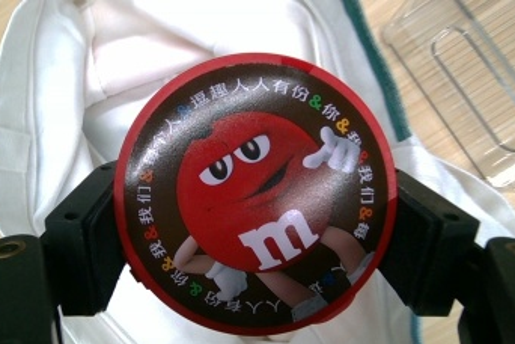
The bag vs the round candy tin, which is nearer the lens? The round candy tin
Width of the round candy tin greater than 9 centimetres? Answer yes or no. No
